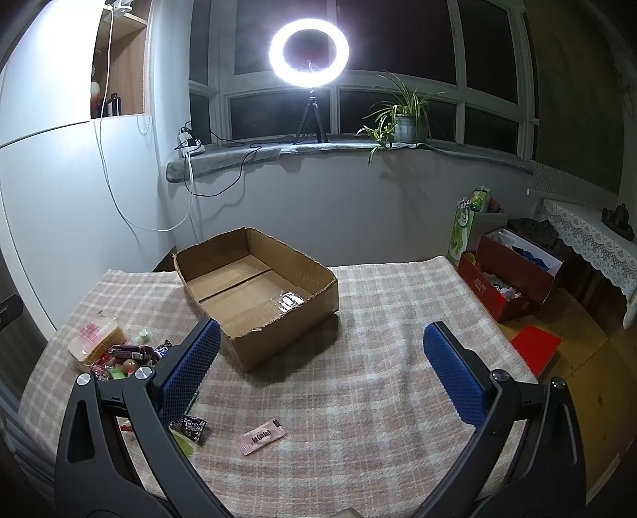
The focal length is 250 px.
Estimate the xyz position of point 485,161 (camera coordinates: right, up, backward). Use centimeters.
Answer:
(64.3, 35.2, -75.0)

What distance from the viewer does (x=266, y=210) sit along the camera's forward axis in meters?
0.82

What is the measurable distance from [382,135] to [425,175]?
24.5 cm

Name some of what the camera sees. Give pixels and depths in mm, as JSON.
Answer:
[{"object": "cardboard box", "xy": [279, 339], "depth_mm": 272}]

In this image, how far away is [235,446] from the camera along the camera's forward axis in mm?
174

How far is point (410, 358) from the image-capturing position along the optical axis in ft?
0.88

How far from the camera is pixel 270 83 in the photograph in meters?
1.22

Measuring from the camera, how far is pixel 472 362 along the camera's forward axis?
7.0 centimetres

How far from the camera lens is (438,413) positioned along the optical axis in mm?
194

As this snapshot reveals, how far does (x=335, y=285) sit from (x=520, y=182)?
1.04 meters

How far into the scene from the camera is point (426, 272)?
0.43 m

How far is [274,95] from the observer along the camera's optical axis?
129.0 centimetres

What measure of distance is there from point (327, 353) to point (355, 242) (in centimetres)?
63.4

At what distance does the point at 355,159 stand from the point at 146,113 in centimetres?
75.9

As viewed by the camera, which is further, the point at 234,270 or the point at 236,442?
the point at 234,270

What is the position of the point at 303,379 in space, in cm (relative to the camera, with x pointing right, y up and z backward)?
(-1.8, -14.7, -25.4)

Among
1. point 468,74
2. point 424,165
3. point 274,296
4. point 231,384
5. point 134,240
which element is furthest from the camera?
point 468,74

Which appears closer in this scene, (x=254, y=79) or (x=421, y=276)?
(x=421, y=276)
